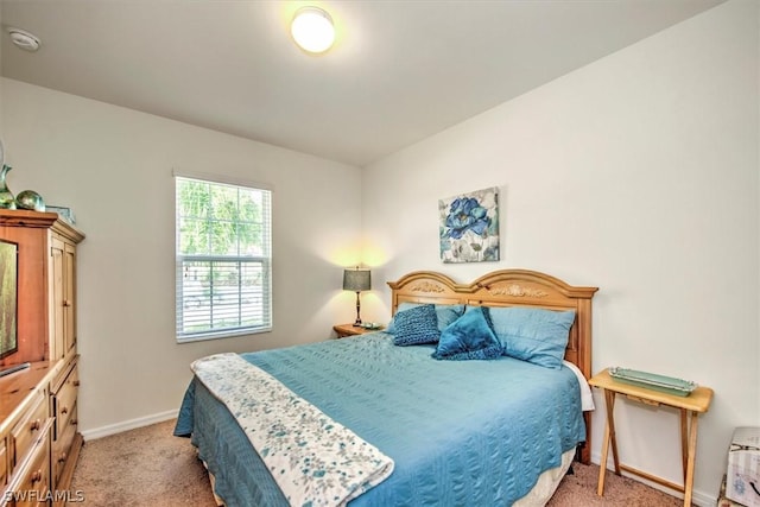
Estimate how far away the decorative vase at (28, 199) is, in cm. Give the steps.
Edges: (15, 199), (45, 203)
True size ~ 16.2 cm
Size in the image = sqrt((45 - 15)**2 + (203 - 199)**2) = 30 px
Focal length ~ 340 px
Distance from the camera = focal length * true size / size in the image = 340 * 16.2 / 30 = 183.6 cm
